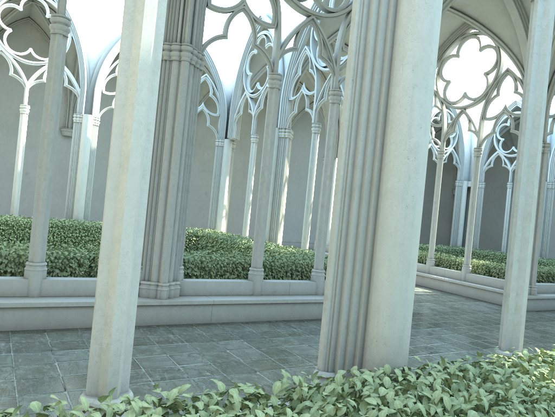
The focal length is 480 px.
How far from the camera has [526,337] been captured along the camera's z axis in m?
8.47

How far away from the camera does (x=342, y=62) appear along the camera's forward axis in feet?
36.6

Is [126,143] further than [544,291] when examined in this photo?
No

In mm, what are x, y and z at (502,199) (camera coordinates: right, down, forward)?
(12384, -493, 26495)

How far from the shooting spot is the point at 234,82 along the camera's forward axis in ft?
57.2

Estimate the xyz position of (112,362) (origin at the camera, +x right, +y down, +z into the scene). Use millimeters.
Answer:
(-801, 746, 2334)

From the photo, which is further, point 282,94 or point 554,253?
point 554,253

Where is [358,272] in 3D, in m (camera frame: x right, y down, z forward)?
(0.52, 0.41, 3.06)

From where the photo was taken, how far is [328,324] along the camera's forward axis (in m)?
3.08

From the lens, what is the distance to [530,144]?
13.3 ft

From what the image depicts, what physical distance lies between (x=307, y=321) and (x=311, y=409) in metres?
5.87

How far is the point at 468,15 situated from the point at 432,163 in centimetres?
1645

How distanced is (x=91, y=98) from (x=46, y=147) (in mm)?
9121

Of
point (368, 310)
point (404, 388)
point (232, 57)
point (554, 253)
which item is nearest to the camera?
point (404, 388)

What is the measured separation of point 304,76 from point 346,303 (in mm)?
17082

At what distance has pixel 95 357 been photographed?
2.36 m

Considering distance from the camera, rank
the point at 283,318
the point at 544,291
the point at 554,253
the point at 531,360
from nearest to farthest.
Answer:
the point at 531,360
the point at 283,318
the point at 544,291
the point at 554,253

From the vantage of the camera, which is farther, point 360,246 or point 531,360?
point 531,360

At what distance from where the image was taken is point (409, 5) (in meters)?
2.98

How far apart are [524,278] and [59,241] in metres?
12.3

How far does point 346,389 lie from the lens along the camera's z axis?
2516mm

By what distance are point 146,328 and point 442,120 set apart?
11267mm

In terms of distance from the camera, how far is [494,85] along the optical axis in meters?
13.1
